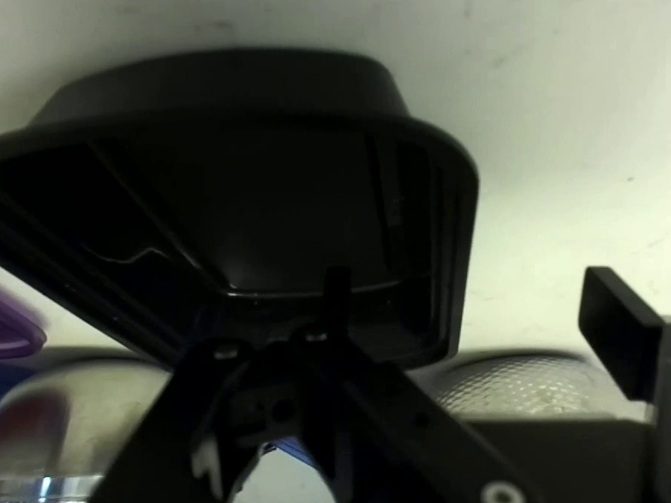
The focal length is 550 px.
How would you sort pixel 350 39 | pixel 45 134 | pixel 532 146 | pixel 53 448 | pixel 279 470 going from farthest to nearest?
pixel 279 470 > pixel 53 448 > pixel 532 146 > pixel 350 39 > pixel 45 134

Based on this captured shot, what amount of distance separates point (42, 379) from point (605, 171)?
0.367 metres

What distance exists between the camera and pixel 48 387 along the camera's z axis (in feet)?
1.228

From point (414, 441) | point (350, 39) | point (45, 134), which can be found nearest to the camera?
point (414, 441)

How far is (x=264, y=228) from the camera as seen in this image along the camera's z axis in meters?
0.245

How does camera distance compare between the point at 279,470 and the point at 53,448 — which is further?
the point at 279,470

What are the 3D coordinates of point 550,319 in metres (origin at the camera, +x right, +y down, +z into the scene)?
(0.149, 0.047, 0.370)

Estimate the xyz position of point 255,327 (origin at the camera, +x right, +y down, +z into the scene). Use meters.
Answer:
(-0.042, 0.041, 0.297)

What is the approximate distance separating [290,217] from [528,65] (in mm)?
115

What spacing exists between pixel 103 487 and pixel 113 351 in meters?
0.341

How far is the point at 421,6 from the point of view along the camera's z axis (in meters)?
0.149

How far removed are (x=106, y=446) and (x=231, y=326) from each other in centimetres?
13.7

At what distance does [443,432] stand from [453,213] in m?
0.094

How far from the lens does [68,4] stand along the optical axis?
5.94 inches

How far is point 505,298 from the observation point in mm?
335

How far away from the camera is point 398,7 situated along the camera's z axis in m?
0.150

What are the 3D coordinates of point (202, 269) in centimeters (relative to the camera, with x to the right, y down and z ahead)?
(-6.5, 0.9, 27.5)

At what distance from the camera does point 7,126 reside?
0.196 meters

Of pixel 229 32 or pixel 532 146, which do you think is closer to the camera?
pixel 229 32

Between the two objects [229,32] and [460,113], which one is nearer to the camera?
[229,32]

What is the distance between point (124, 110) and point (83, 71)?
52 millimetres

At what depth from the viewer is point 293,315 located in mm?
301

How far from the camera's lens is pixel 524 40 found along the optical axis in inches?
6.25
